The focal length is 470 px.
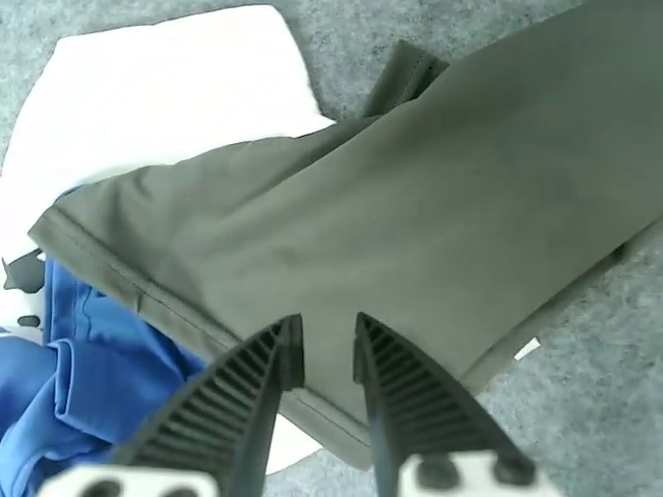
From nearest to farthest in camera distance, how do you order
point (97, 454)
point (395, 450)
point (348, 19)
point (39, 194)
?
point (395, 450) → point (97, 454) → point (348, 19) → point (39, 194)

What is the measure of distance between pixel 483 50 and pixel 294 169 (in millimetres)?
101

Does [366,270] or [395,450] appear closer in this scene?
[395,450]

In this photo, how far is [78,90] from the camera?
0.24 meters

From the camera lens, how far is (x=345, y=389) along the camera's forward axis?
23.6 cm

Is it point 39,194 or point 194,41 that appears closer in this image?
point 194,41

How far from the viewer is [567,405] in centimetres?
23.5

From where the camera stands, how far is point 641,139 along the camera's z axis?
0.21m

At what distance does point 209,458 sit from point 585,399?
0.707ft

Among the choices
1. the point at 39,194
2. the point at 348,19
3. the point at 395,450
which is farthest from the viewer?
the point at 39,194

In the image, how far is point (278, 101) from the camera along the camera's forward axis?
0.721 ft

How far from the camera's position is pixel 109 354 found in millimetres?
221

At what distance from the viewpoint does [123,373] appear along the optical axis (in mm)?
221

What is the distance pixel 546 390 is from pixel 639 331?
0.171ft

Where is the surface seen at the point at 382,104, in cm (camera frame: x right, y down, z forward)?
(2.5, -7.0, 22.4)

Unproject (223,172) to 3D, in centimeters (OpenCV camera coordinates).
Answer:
(-5.2, -3.8, 22.9)

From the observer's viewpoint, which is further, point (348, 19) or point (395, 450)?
point (348, 19)

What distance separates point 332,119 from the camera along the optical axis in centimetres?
22.9

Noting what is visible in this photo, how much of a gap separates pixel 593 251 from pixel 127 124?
231 mm

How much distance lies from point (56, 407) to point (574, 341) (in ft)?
0.77

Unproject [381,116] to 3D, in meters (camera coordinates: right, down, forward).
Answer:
(0.024, -0.062, 0.218)

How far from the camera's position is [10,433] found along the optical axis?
18.6cm
